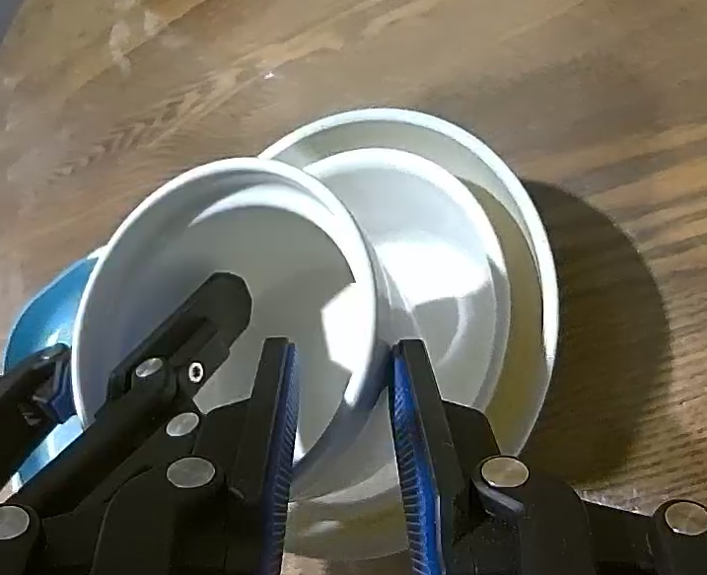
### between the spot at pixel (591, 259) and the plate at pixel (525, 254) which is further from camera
the spot at pixel (591, 259)

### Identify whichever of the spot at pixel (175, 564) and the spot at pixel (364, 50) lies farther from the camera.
the spot at pixel (364, 50)

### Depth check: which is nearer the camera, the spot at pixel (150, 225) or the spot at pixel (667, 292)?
the spot at pixel (150, 225)

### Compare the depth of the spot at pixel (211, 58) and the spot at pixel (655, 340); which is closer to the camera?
the spot at pixel (655, 340)

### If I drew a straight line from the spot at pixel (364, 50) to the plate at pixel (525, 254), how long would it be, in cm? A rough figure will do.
17 cm

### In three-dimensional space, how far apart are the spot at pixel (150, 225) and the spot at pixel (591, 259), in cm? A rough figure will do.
14 cm

